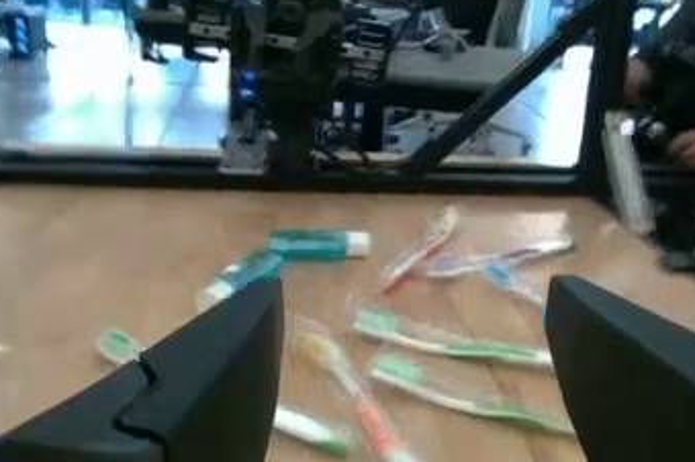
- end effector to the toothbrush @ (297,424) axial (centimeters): 19.9
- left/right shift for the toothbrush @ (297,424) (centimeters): 4.0 left
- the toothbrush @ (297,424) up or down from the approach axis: down
